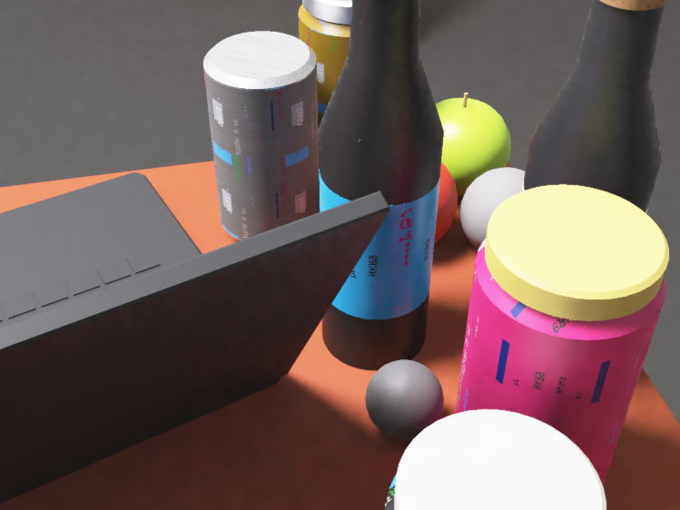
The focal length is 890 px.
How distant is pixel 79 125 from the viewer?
76.99 inches

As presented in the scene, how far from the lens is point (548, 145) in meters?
0.399

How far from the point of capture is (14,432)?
334mm

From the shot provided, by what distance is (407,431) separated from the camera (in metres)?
0.436

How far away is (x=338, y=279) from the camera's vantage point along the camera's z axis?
14.11 inches

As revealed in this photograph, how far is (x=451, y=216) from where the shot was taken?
0.547m

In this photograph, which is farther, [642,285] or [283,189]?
[283,189]

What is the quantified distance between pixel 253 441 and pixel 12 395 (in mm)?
179

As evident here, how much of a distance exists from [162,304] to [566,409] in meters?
0.172

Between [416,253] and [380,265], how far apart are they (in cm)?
1.9

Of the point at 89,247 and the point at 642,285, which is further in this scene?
the point at 89,247

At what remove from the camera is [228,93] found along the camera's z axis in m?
0.499

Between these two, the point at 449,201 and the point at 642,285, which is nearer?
the point at 642,285

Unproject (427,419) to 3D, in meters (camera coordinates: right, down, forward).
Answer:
(0.043, 0.081, 0.435)

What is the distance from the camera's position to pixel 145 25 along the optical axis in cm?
232.4

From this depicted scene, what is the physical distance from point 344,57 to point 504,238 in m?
0.234

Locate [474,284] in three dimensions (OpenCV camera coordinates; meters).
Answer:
(0.055, 0.012, 0.363)

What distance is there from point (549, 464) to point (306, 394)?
0.587 ft

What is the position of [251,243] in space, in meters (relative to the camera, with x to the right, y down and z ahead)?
(-0.029, -0.004, 0.290)

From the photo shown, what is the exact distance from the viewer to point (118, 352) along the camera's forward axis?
308mm

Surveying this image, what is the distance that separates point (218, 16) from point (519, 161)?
0.974 meters
